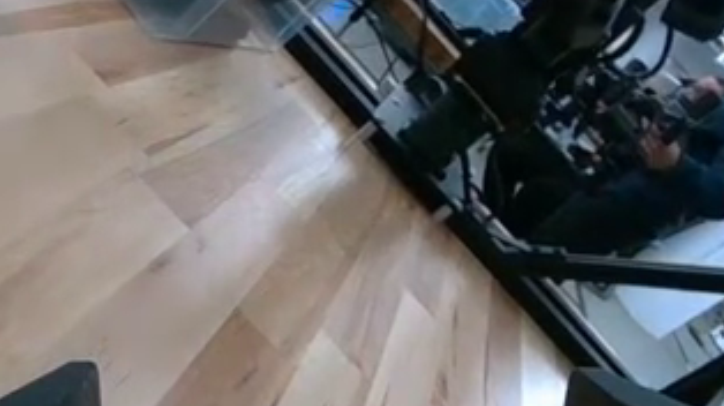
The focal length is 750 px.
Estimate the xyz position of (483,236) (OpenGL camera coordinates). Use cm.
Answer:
(13.1, -3.8, -83.7)

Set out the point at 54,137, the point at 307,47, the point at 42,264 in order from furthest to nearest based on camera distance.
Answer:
the point at 307,47
the point at 54,137
the point at 42,264

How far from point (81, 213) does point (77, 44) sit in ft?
0.517

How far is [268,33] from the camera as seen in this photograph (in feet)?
2.240

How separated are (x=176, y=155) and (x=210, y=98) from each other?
0.117 metres

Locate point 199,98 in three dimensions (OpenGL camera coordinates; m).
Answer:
(-0.120, 0.076, -0.547)

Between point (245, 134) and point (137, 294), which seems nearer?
point (137, 294)

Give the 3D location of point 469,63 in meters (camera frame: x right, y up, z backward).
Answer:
(0.097, 0.127, -0.720)

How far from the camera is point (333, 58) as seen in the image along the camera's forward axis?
847 millimetres

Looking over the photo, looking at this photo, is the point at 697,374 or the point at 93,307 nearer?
the point at 93,307

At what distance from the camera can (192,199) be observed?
0.436 metres

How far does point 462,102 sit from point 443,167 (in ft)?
0.290

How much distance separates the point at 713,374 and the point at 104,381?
0.748 metres

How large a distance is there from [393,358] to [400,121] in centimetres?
39.3

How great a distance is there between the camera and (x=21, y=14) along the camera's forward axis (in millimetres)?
426

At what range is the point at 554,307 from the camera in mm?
859

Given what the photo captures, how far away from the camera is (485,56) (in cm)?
70.4

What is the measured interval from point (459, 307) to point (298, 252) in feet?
0.767

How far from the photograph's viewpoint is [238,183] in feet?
1.637

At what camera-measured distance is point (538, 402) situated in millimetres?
667

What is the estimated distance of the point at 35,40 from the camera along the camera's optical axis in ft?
1.376

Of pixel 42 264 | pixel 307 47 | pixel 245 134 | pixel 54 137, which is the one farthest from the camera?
pixel 307 47

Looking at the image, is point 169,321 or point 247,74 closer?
point 169,321
